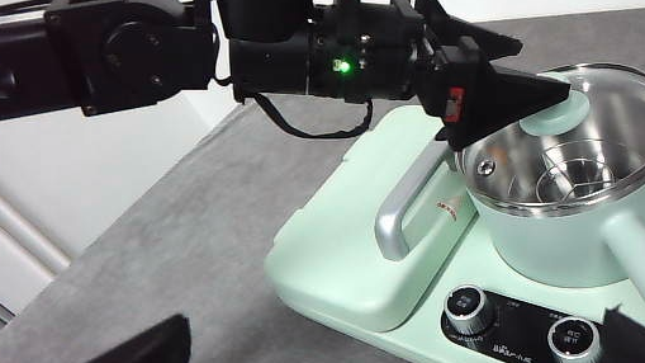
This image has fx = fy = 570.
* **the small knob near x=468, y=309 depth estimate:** 16.8 inches.
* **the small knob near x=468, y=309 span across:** 1.3 inches.
